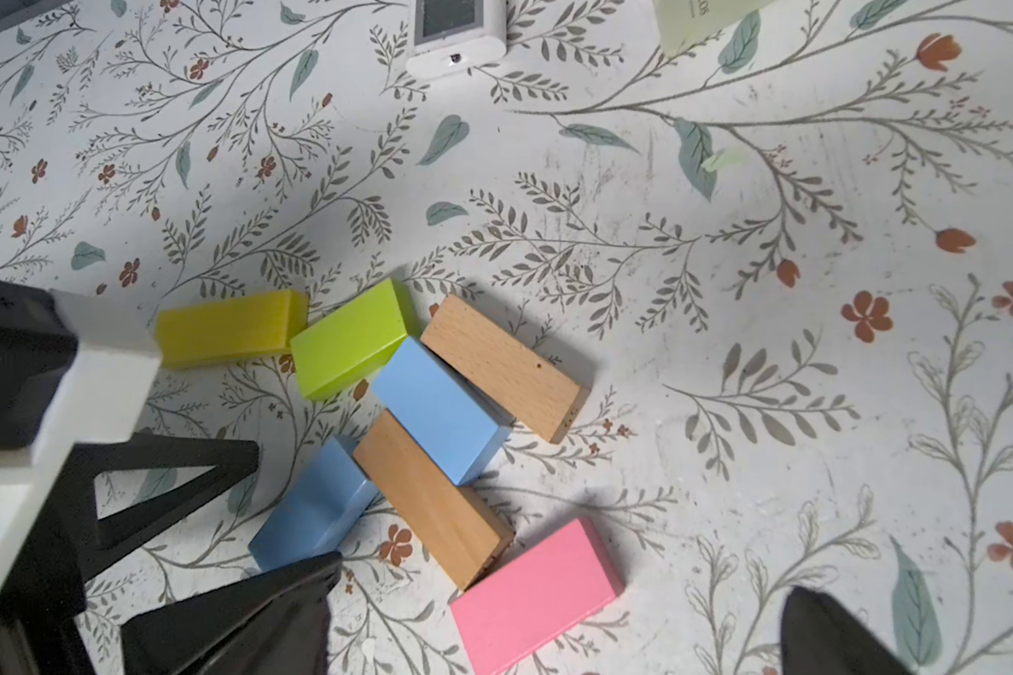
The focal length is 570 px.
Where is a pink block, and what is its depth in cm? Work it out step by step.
Pixel: (535, 595)
Opposite edges: (462, 645), (607, 552)
Apparent size = √((607 − 462)² + (645 − 552)²) = 172 px
Actual size ≈ 6.4 cm
Depth = focal length × actual size / apparent size = 570 × 6.4 / 172 = 21.2 cm
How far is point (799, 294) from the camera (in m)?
0.22
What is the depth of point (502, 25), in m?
0.29
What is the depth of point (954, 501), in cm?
19.0
